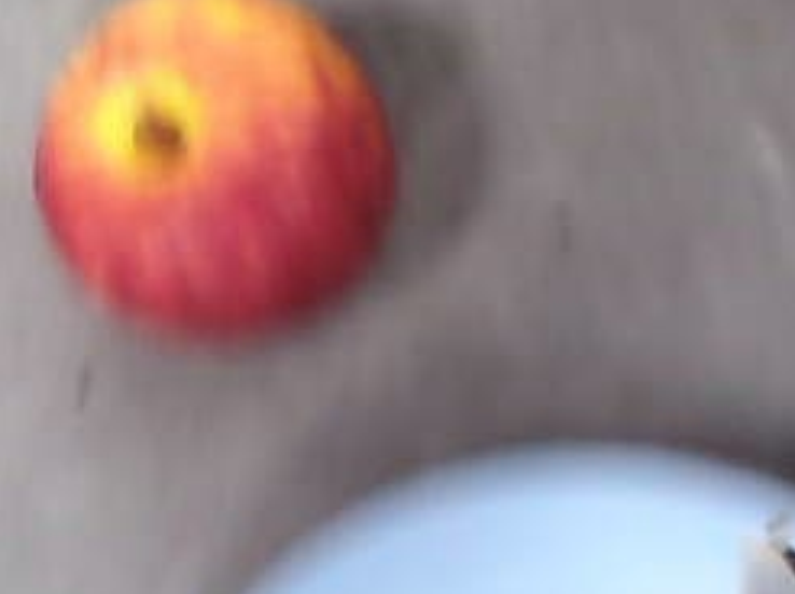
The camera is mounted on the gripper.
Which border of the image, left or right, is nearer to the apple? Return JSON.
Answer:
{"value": "left"}
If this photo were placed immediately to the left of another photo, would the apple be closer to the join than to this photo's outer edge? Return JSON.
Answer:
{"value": "no"}
